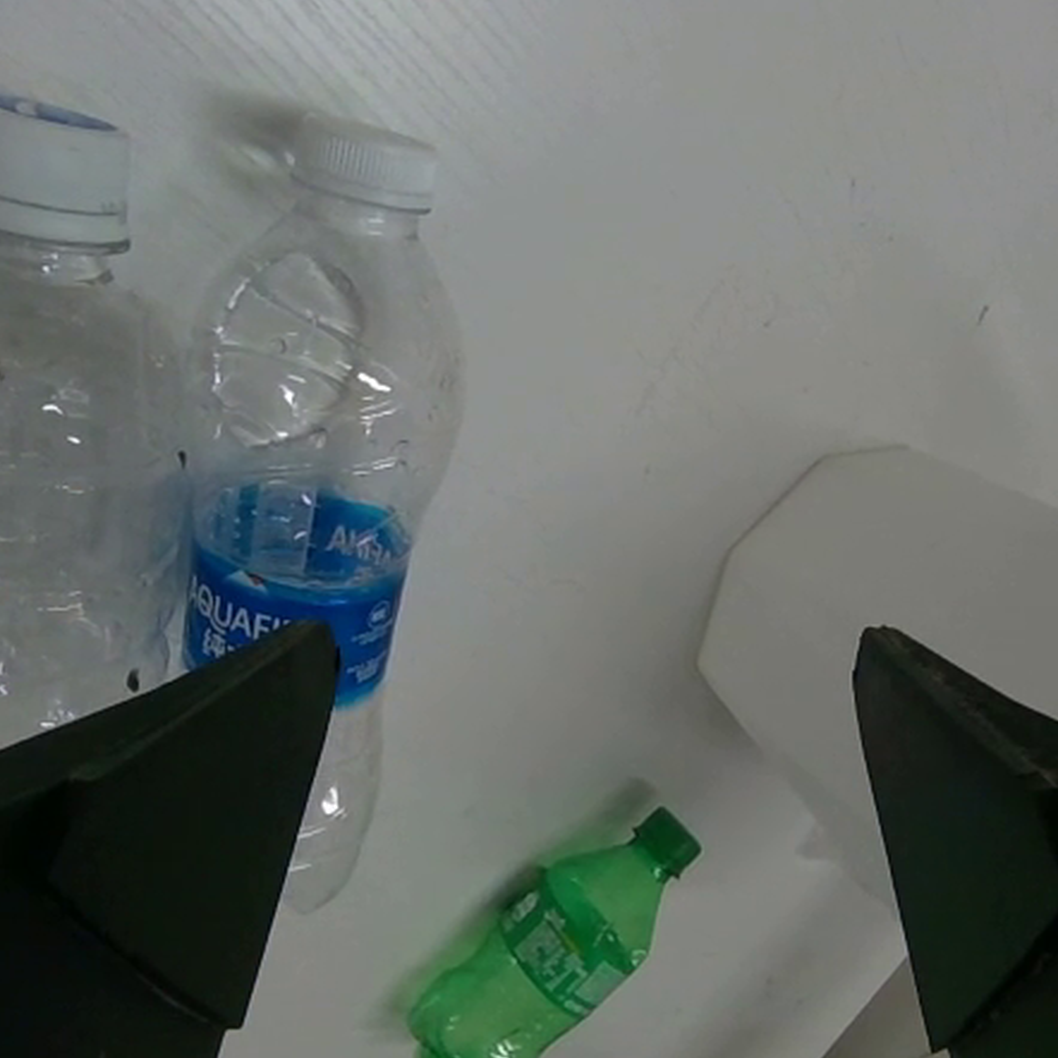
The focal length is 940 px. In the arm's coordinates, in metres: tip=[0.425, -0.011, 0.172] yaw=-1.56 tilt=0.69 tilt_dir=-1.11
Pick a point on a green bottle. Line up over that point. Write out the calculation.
Green bottle: pixel (570, 937)
Where the gripper would land: (262, 336)
Offset right in the picture: about 0.062 m
Offset up in the picture: about -0.292 m
Picture right, in the arm's axes = (cos(yaw), sin(yaw)) = (cos(-1.56), sin(-1.56)) = (0.011, -1.000)
Picture up, in the arm's axes = (-sin(yaw), cos(yaw)) = (1.000, 0.011)
Move = offset right * picture right + offset up * picture up = 0.062 * (0.011, -1.000) + (-0.292) * (1.000, 0.011) = (-0.291, -0.065) m
Goal = tip + move = (0.425, -0.011) + (-0.291, -0.065) = (0.134, -0.076) m
Distance to move = sqrt((-0.291)^2 + (-0.065)^2) = 0.298 m
Lined up before the move (within 0.02 m)? 0.298 >= 0.02, so no
